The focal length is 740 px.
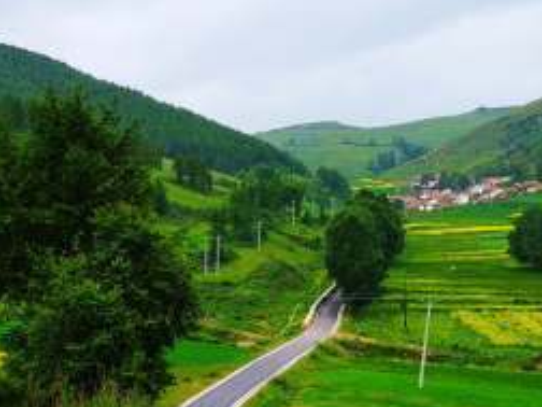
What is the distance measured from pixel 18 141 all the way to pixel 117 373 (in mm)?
12034

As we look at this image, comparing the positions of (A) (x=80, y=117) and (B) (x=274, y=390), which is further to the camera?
(B) (x=274, y=390)

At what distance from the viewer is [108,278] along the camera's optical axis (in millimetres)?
26328

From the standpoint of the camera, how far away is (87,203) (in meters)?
29.8

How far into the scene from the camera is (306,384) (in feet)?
173

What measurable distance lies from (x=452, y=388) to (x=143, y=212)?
31.5m

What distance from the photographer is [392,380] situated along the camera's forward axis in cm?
5536

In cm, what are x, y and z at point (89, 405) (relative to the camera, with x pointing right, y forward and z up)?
(-350, 1528, -404)

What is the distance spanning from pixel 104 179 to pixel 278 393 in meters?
23.0

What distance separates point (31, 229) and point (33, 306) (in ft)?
14.8

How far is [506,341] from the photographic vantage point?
7484 cm

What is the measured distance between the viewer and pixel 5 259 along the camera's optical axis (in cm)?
2983

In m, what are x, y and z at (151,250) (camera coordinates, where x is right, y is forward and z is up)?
(-4.20, 28.25, -1.80)

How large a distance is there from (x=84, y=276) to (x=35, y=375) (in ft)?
12.8

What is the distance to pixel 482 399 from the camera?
161 ft

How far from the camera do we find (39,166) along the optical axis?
30.1 metres

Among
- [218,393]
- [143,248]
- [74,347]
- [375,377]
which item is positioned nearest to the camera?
[74,347]

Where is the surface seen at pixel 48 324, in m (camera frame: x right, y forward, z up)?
(-6.72, 24.27, -3.80)

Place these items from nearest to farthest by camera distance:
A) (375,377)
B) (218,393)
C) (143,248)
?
1. (143,248)
2. (218,393)
3. (375,377)

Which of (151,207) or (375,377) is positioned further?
(375,377)

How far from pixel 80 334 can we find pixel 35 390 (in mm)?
5209

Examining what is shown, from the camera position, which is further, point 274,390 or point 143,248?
point 274,390

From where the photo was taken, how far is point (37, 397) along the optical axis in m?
18.7
